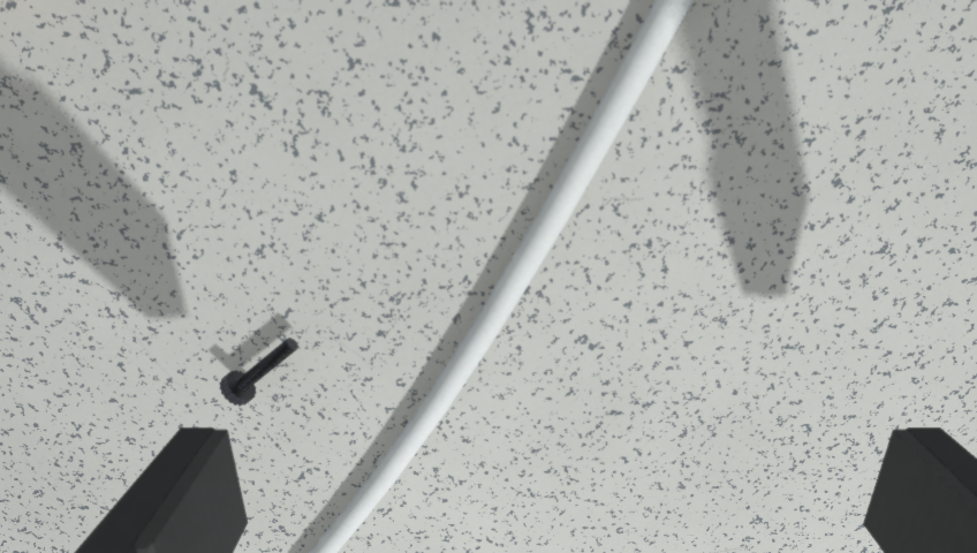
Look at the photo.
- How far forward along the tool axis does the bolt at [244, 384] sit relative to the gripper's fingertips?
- About 2 cm
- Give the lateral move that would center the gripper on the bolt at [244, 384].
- Left 6 cm
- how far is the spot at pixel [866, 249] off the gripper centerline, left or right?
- Right 6 cm
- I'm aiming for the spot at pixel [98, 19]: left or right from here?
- Left
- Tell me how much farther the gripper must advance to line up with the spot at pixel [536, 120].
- About 3 cm
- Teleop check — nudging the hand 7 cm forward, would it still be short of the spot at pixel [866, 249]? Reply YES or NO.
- NO
